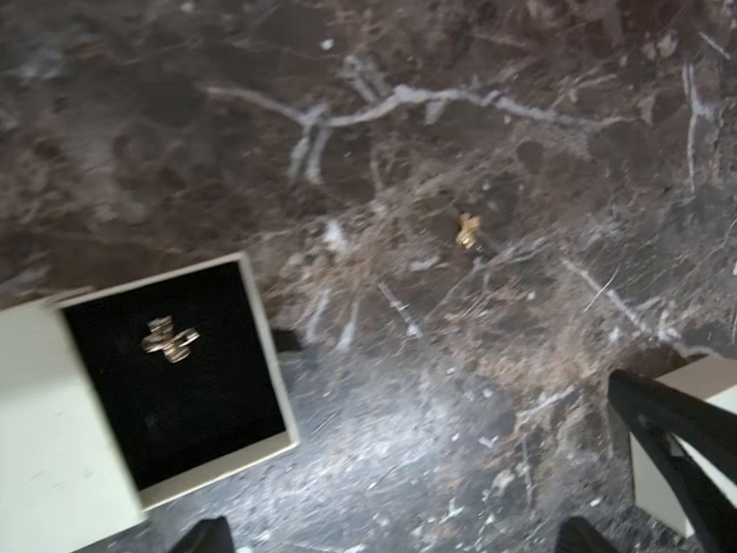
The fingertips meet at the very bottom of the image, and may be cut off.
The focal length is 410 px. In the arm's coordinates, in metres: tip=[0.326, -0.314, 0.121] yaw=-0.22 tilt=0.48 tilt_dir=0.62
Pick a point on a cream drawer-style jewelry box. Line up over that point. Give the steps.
Cream drawer-style jewelry box: pixel (3, 435)
Spot straight below the gripper: (315, 394)
Gap right in the picture ≈ -0.105 m
Gap up in the picture ≈ 0.009 m, ignoring height (the point only appears below the landing spot because of the viewpoint)
Picture right, in the arm's axes = (cos(yaw), sin(yaw)) = (cos(-0.22), sin(-0.22)) = (0.976, -0.218)
Picture up, in the arm's axes = (-sin(yaw), cos(yaw)) = (0.218, 0.976)
Move = gap right × picture right + gap up × picture up = -0.105 × (0.976, -0.218) + 0.009 × (0.218, 0.976) = (-0.101, 0.032) m
Target = tip + move = (0.326, -0.314) + (-0.101, 0.032) = (0.225, -0.282) m
Distance to move = √((-0.101)² + 0.032²) = 0.106 m
Lined up already (within 0.02 m)? 0.106 ≥ 0.02, so no
